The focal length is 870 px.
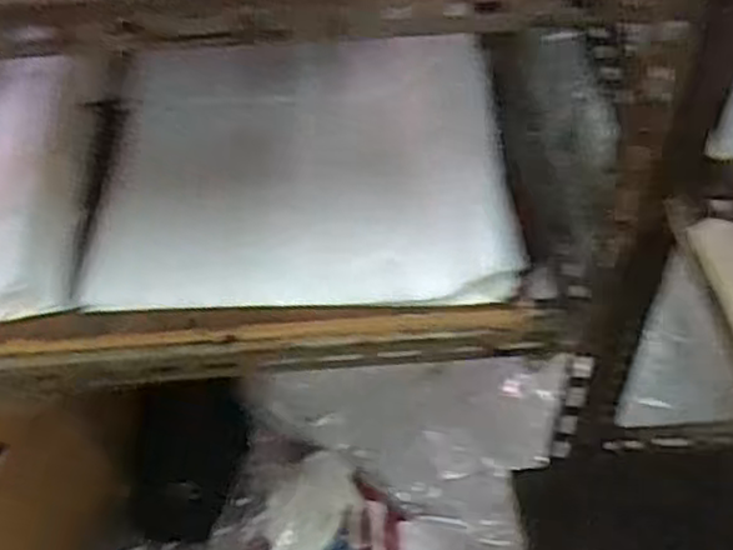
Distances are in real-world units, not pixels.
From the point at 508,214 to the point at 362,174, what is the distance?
15.9 cm

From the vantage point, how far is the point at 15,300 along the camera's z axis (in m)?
0.69

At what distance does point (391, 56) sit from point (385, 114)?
0.09 metres

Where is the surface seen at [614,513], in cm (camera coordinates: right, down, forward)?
(23.9, 22.9, 84.2)

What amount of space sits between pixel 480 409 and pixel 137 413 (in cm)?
52.1

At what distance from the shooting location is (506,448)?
118.5cm

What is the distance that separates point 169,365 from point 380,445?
0.58 meters

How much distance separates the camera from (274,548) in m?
1.23

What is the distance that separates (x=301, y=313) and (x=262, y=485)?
0.60m

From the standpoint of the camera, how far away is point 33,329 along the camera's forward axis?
2.306 ft

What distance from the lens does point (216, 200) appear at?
0.81 metres

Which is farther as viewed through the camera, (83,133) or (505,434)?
(505,434)

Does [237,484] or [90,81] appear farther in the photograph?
[237,484]

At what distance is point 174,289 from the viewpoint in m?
0.74

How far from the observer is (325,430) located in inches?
51.10

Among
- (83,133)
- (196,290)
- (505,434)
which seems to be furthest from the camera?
(505,434)

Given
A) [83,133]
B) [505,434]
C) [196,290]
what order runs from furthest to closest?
1. [505,434]
2. [83,133]
3. [196,290]

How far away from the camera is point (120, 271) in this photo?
74.7cm

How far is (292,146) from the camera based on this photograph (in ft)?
2.78

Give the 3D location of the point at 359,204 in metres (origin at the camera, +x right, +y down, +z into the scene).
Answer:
(-0.007, -0.065, 0.800)

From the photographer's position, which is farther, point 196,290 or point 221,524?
point 221,524

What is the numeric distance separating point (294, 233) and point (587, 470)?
37.8cm

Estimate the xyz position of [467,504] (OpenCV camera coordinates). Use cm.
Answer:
(13.9, 31.6, 120.0)
